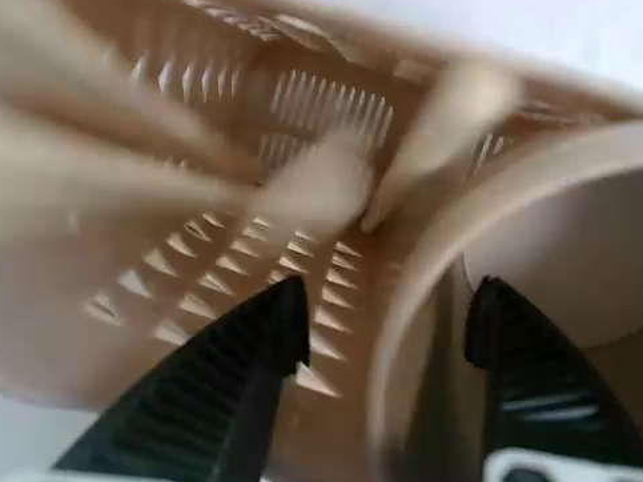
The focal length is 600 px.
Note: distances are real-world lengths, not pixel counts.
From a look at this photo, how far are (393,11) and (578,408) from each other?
0.197 metres

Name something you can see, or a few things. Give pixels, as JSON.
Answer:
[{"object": "cup", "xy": [574, 245]}, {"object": "basket wall", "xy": [80, 245]}]

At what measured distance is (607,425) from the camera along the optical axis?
87 millimetres

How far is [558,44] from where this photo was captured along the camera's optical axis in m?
0.242

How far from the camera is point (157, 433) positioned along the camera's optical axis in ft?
0.305

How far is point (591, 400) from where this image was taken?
0.303 feet

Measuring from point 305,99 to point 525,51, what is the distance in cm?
9.3

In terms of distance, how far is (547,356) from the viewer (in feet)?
0.339

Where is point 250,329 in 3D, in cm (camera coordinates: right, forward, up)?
(-1.4, 12.1, -1.8)

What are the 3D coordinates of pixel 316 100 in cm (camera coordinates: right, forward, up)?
(-0.2, 24.9, 5.9)

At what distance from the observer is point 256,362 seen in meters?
0.112

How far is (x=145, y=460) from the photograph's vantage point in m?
0.088

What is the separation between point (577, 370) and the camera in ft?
0.325

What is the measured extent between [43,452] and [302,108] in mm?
176
